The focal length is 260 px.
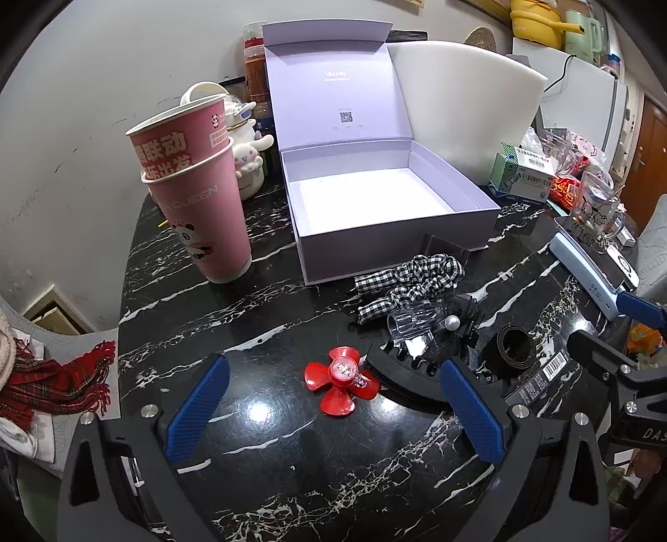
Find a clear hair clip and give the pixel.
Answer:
(417,323)

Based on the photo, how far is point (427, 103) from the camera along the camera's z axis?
1.059 ft

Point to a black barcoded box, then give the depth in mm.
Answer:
(538, 380), 138 mm

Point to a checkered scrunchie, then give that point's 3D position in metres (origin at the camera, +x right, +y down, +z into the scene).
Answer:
(411, 279), at (0.065, -0.002, 0.203)

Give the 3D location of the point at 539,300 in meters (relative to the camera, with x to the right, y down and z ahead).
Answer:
(0.231, 0.020, 0.216)

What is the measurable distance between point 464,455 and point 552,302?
0.661ft

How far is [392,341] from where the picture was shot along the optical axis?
182mm

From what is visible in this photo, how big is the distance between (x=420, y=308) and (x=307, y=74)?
397 mm

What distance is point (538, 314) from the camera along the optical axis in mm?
205

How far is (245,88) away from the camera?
0.39 meters

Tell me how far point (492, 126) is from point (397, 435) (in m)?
0.44

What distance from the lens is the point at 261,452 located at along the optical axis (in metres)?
0.15

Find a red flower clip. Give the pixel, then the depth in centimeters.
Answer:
(342, 386), 16.2 centimeters

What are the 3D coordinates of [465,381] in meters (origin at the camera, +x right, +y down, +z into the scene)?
(0.052, 0.039, 0.085)

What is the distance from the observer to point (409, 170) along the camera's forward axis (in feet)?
1.32

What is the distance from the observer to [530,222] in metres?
0.31

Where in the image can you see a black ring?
(515, 346)

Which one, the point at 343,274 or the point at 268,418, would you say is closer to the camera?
the point at 268,418

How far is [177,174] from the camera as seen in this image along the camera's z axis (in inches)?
5.76

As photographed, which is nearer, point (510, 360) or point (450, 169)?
point (510, 360)

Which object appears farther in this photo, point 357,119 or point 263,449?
point 357,119

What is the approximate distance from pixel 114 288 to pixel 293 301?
2.170 feet

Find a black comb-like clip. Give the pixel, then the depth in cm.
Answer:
[400,373], 16.3 cm
